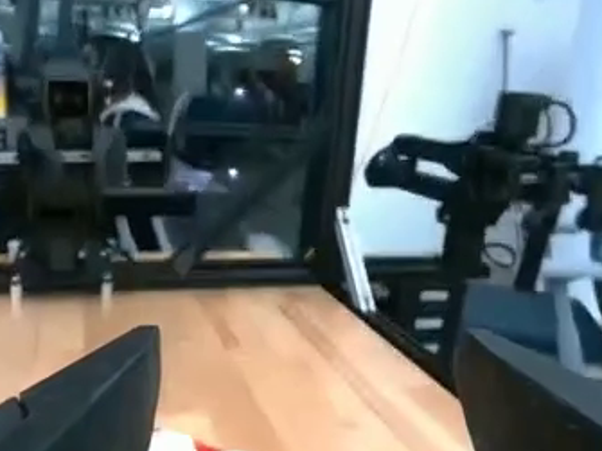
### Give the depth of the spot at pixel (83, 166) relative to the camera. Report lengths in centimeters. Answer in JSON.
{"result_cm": 55.5}

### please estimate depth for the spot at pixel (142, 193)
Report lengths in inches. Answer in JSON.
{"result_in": 23.8}

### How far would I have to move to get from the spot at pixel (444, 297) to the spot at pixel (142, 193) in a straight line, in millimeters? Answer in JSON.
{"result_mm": 543}

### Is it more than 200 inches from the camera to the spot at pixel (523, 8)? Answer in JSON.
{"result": false}

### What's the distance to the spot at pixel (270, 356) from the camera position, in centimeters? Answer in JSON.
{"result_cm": 61.2}

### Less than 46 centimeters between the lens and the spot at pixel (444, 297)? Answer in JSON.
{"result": false}

